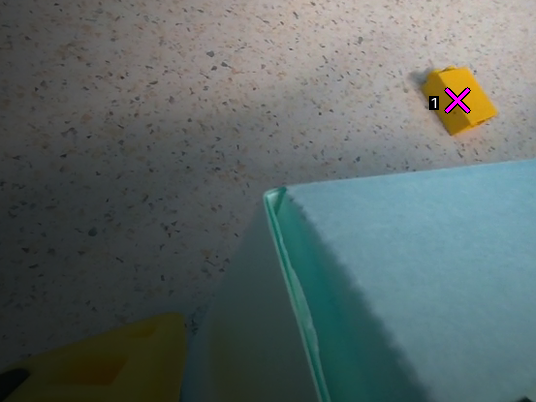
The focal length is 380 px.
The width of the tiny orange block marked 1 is 35 mm.
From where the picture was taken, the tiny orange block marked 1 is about 231 mm away.
